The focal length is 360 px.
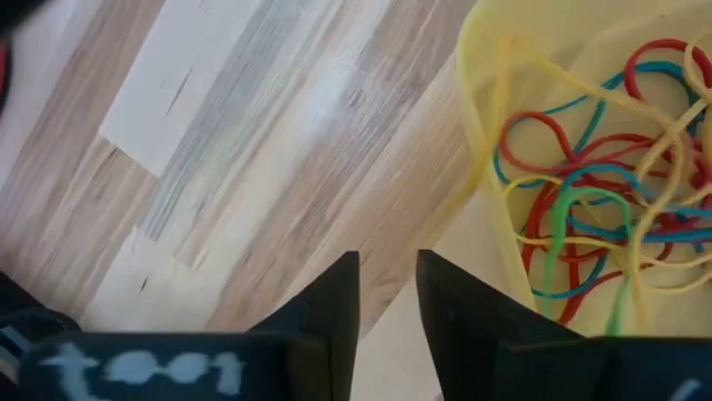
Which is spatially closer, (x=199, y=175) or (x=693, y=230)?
(x=693, y=230)

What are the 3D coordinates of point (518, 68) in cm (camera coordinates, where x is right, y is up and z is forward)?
(6.8, 5.8, 15.2)

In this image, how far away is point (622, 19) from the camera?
144 millimetres

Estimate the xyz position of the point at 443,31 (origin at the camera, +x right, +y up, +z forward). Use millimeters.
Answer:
(37, 75, 156)

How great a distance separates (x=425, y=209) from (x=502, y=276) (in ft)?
0.149

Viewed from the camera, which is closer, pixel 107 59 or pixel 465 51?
pixel 465 51

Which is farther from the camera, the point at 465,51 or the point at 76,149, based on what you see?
the point at 76,149

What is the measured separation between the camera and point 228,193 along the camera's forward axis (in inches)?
7.11

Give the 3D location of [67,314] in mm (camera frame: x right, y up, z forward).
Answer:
(-167, -63, 205)

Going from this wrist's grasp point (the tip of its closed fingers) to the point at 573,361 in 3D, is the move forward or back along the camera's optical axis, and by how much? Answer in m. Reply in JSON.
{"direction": "back", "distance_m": 0.068}

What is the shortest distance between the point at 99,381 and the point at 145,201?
0.178 m

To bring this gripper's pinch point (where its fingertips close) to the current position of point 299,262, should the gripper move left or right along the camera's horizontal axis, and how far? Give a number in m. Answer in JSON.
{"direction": "left", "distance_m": 0.039}

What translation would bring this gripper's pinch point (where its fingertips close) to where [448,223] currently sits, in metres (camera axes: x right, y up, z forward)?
(0.031, 0.010, 0.054)

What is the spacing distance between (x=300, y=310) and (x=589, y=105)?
147 mm

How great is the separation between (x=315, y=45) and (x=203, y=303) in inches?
5.59

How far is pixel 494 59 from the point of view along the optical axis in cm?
15.3

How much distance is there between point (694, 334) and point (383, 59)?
176 mm

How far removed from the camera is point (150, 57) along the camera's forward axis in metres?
0.181

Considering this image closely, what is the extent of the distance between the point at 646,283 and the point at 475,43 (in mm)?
124

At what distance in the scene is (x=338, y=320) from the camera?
65mm

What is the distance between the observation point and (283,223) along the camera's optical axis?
6.97 inches

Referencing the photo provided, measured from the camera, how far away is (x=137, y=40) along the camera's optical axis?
0.595 ft

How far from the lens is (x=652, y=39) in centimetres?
14.3

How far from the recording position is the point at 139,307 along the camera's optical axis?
19.6cm

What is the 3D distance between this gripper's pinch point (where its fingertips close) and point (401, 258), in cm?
6.0
